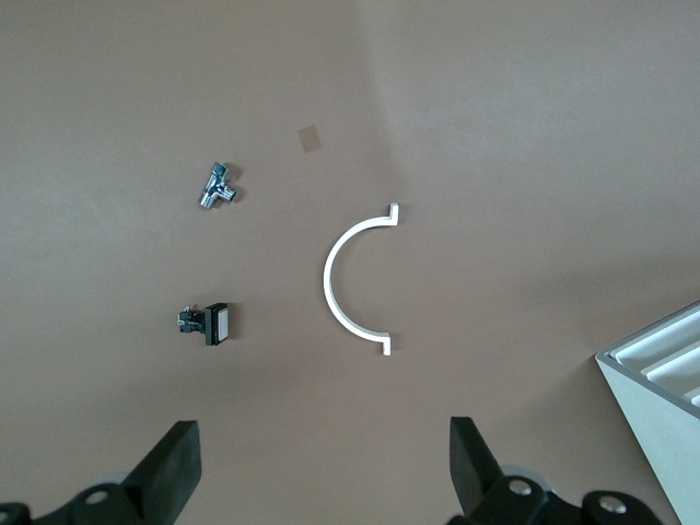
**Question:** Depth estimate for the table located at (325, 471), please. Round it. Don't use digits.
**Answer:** twenty-four inches

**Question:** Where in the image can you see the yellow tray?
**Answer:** no yellow tray visible

